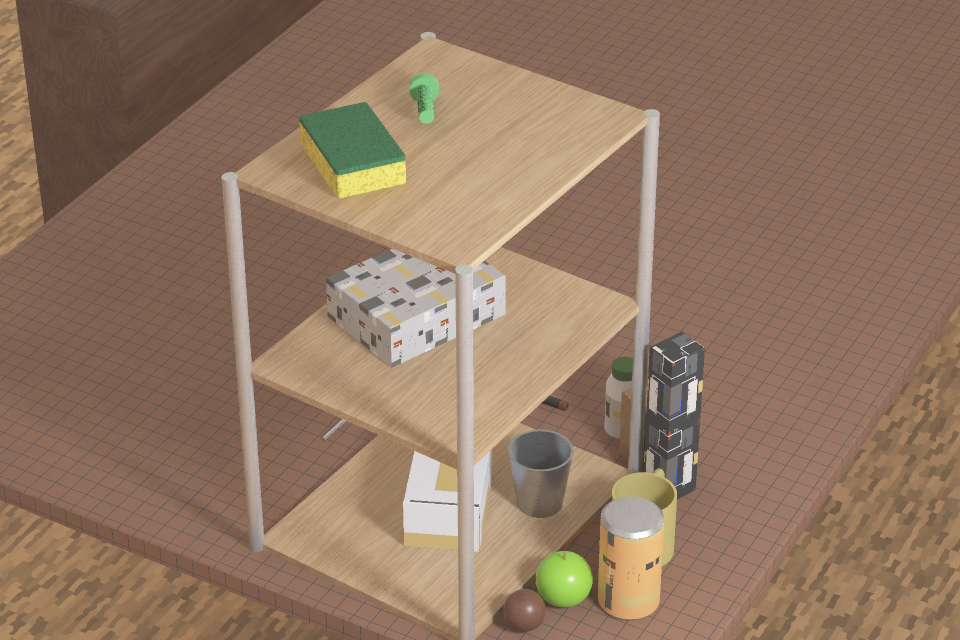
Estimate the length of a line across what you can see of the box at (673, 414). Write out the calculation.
True span: about 5.8 cm
Opposite edges: (646, 413), (699, 416)
Span in pixels = sqrt((699 - 646)^2 + (416 - 413)^2) = 53 px
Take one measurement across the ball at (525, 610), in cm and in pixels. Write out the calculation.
True span: about 4.4 cm
Opposite edges: (503, 610), (545, 610)
Span in pixels = 545 - 503 = 42 px
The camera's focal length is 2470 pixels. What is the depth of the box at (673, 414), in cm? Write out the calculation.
Distance from the camera = focal length * true span / span in pixels = 2470 * 5.8 / 53 = 270.3 cm
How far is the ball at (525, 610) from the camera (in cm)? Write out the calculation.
Distance from the camera = focal length * true span / span in pixels = 2470 * 4.4 / 42 = 258.8 cm
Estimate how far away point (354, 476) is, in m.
2.789
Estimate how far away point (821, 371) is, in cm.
295.9
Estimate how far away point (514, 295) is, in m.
2.664
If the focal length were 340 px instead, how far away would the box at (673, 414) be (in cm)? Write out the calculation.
Distance from the camera = focal length * true span / span in pixels = 340 * 5.8 / 53 = 37.2 cm
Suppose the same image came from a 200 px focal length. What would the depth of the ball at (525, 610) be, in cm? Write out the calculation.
Distance from the camera = focal length * true span / span in pixels = 200 * 4.4 / 42 = 21.0 cm
